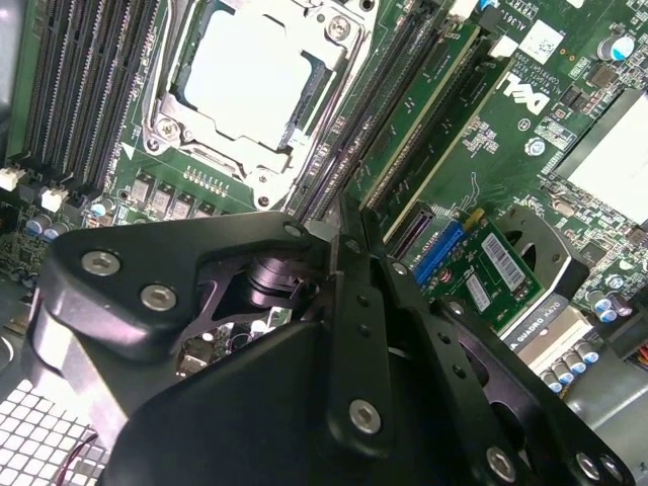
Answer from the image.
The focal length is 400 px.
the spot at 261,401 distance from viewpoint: 2.6 in
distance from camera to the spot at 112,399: 2.4 in
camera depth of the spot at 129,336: 2.6 in
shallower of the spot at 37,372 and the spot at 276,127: The spot at 37,372
